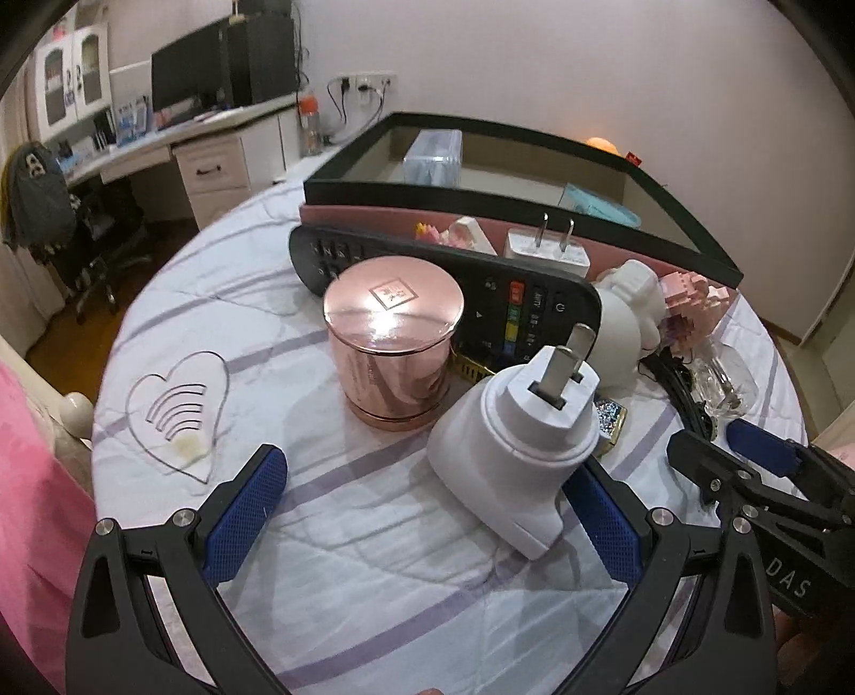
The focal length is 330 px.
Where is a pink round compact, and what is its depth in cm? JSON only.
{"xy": [393, 312], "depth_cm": 9.7}
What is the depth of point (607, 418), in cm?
11.7
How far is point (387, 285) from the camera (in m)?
0.10
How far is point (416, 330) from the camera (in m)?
0.09
